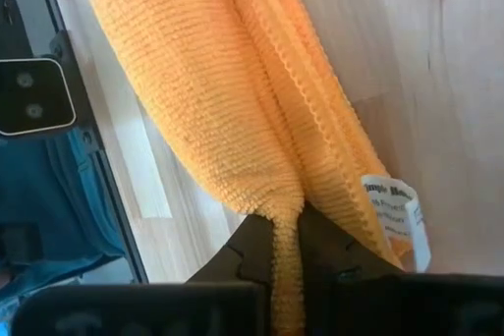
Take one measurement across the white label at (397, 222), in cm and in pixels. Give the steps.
Actual span ≈ 1.1 cm
Opposite edges: (383, 228), (421, 212)
Apparent span = √((421 - 383)² + (228 - 212)²) = 41 px
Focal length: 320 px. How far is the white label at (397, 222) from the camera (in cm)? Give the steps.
Distance = focal length × actual span / apparent span = 320 × 1.1 / 41 = 8.6 cm
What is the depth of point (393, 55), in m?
0.079
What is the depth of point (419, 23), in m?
0.074
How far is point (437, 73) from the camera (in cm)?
7.4
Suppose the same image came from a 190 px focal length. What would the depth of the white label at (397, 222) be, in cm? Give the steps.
Distance = focal length × actual span / apparent span = 190 × 1.1 / 41 = 5.1 cm
